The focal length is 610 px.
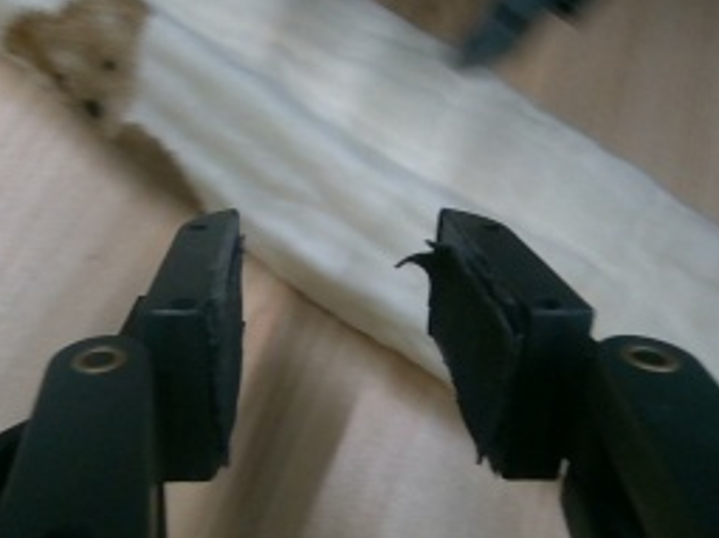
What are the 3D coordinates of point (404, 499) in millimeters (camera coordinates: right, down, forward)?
(9, 47, 125)

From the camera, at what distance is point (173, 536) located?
0.109 meters

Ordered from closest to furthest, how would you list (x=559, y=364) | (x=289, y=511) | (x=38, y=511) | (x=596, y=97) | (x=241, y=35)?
(x=38, y=511) < (x=559, y=364) < (x=289, y=511) < (x=241, y=35) < (x=596, y=97)

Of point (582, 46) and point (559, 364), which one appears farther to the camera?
point (582, 46)

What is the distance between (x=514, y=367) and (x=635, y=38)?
0.166m

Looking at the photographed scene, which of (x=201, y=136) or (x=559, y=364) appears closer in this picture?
(x=559, y=364)

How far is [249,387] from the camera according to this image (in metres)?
0.124

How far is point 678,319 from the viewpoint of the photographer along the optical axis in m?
0.144

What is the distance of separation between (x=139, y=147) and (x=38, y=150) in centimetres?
2.3

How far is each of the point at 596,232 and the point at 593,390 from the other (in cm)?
8.0

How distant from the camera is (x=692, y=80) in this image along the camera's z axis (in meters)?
0.200

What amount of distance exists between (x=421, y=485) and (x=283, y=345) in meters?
0.040

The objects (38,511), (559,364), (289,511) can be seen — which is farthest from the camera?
(289,511)

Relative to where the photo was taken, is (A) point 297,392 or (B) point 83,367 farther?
(A) point 297,392

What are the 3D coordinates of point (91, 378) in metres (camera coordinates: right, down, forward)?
(-0.030, 0.012, 0.066)

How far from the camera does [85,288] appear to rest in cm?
12.2

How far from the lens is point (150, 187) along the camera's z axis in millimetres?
134

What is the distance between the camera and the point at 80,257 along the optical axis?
0.406ft

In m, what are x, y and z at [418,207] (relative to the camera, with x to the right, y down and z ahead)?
(0.012, -0.012, 0.126)

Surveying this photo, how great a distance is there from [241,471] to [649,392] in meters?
0.078

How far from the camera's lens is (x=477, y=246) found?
9.0 cm

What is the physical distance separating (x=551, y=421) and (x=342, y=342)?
0.206 feet

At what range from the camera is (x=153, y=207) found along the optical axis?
133 millimetres
